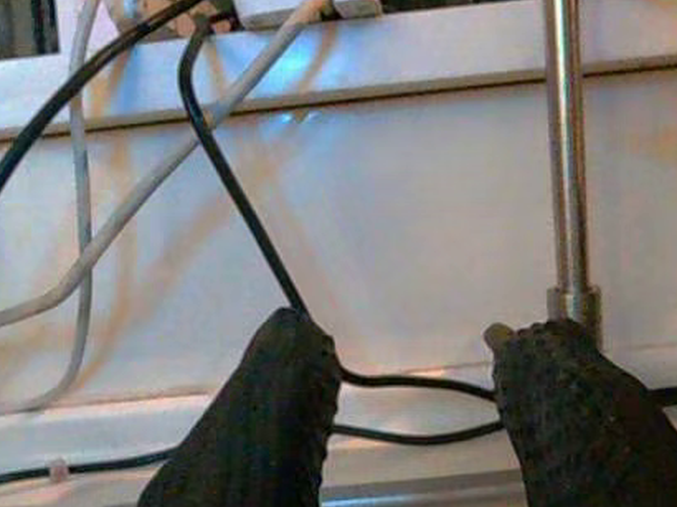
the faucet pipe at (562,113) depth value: 31.6 centimeters
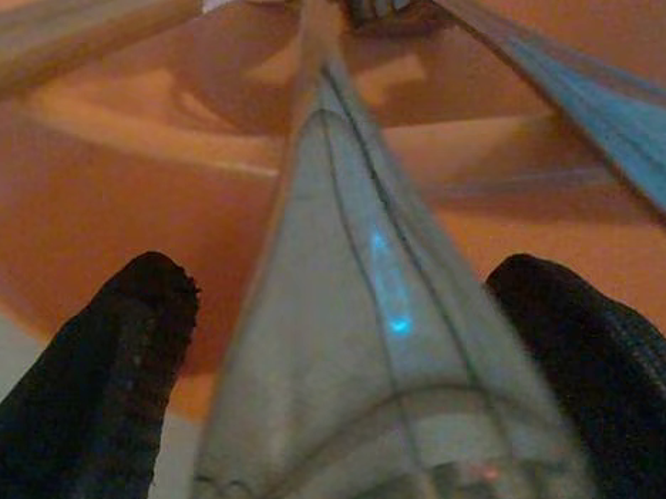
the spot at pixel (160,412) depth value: 8.0 centimeters
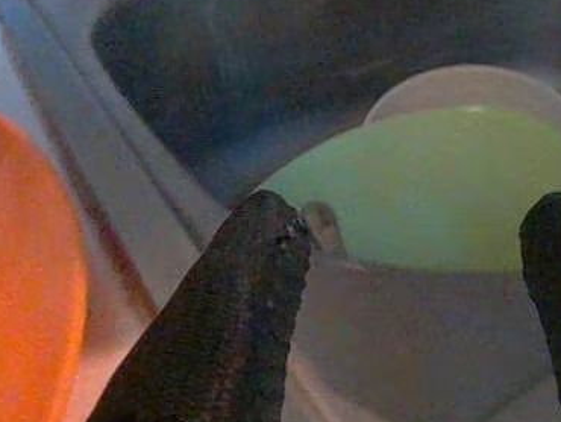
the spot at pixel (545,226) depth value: 9.4 centimeters
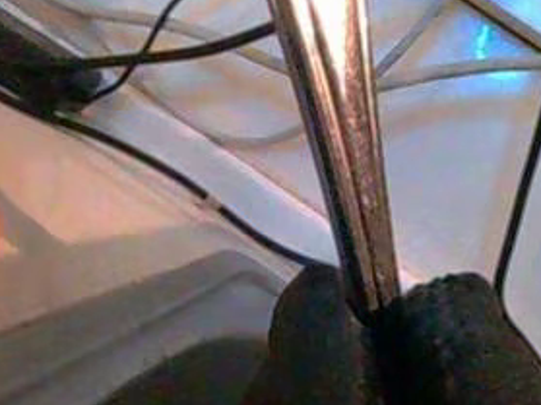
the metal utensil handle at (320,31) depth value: 8.7 centimeters
